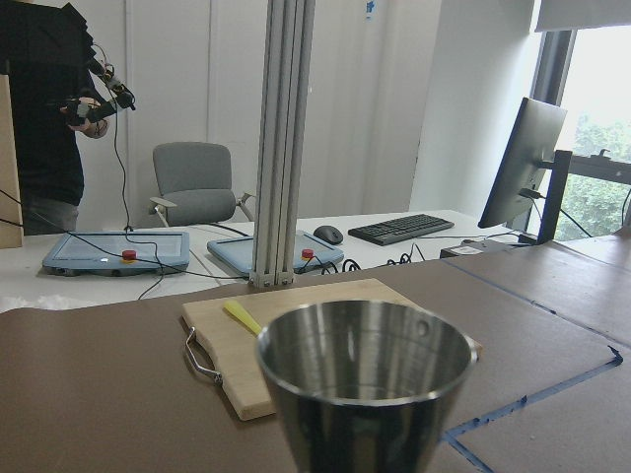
<question>Along the camera's viewing axis, how much farther is the spot at pixel (2, 248) than the spot at pixel (188, 336)?
Options: 51.5 cm | 25.2 cm</question>
<answer>51.5 cm</answer>
<question>Distance of the spot at pixel (140, 61) from the lens?
Options: 423.7 cm | 228.7 cm</question>
<answer>228.7 cm</answer>
<question>Which would the camera see as farther away: the spot at pixel (487, 311) or the spot at pixel (389, 163)?
Options: the spot at pixel (389, 163) | the spot at pixel (487, 311)</question>
<answer>the spot at pixel (389, 163)</answer>
<question>need distance the spot at pixel (553, 114) to the spot at pixel (188, 336)
Options: 54.0 cm | 237.2 cm | 113.2 cm</question>
<answer>113.2 cm</answer>
